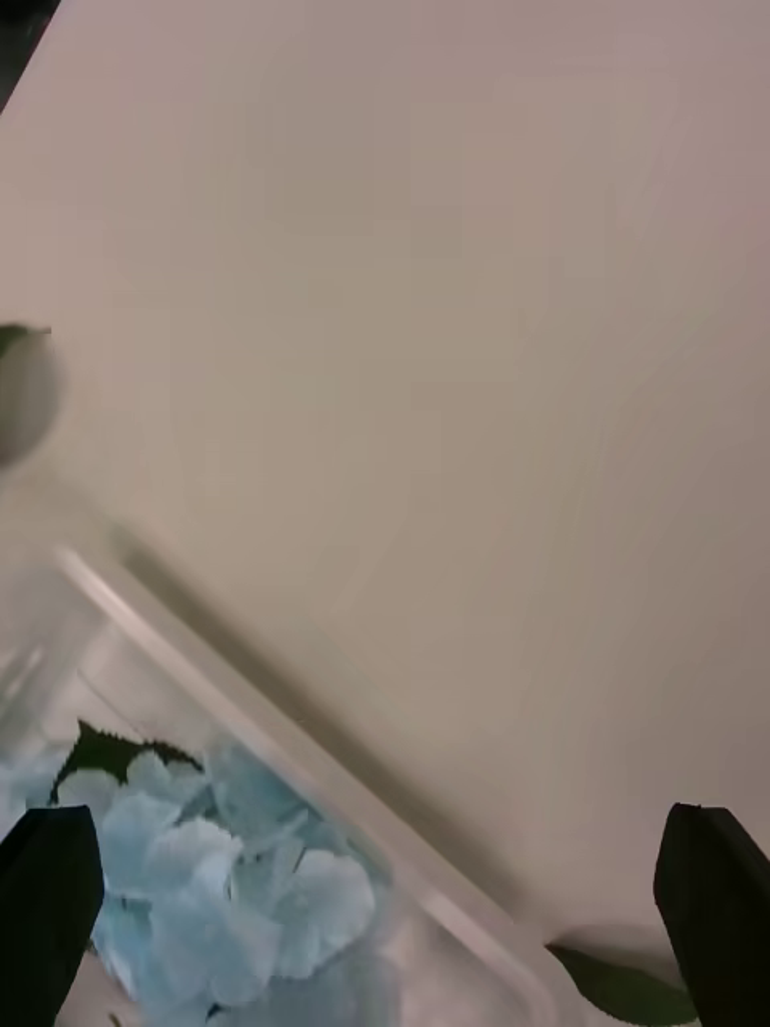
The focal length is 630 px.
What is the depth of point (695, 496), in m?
0.292
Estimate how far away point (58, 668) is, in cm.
36.8
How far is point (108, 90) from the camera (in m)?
0.349
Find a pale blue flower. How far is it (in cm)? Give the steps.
Position in the image: (321, 907)
Edges: (281, 899), (355, 938)
Apparent span = √((355 - 281)² + (938 - 899)²) = 84 px
Real span ≈ 4.4 cm
Distance = focal length · real span / apparent span = 630 · 4.4 / 84 = 33.0 cm
